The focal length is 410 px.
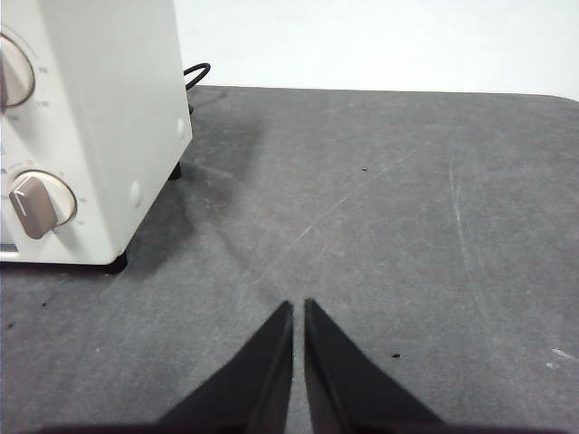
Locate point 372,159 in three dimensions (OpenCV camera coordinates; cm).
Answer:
(8.7, -6.5, 46.9)

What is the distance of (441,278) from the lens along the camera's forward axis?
1.000 feet

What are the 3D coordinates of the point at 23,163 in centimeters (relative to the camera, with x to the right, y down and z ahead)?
(-15.1, -2.9, 22.7)

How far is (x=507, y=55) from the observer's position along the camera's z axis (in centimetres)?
64.1

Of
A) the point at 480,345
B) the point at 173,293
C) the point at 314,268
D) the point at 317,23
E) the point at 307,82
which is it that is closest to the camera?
the point at 480,345

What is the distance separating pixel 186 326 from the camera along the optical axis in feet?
0.858

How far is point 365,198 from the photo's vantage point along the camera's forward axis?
397 mm

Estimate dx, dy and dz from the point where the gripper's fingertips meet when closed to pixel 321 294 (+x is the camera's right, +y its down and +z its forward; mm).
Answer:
(17, 26, 165)

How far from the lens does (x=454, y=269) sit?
31.3 centimetres

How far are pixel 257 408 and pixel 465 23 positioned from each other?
688 millimetres

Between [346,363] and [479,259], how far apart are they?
277mm

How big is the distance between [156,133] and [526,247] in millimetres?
315

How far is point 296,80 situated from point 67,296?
51.1 centimetres

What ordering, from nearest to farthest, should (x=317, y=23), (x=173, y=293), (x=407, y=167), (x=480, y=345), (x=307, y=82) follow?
(x=480, y=345) → (x=173, y=293) → (x=407, y=167) → (x=317, y=23) → (x=307, y=82)

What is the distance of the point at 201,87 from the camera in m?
0.675

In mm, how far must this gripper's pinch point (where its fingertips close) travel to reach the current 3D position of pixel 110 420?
150

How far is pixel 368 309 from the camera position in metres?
0.277

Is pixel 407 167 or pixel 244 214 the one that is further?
pixel 407 167

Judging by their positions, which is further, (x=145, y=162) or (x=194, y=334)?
(x=145, y=162)

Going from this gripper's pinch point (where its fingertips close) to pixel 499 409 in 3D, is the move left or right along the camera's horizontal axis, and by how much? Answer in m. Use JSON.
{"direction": "right", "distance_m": 0.108}

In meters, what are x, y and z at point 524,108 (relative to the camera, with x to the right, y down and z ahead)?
(0.345, -0.162, 0.623)

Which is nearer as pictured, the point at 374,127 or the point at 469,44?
the point at 374,127

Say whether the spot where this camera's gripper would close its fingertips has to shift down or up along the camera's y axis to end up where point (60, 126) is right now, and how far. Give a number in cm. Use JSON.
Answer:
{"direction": "up", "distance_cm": 7.7}

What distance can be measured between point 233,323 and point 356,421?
0.686 feet

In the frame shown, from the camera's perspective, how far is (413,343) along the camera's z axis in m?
0.255

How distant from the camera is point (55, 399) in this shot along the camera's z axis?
21.9 centimetres

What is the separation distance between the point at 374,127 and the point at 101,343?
16.56 inches
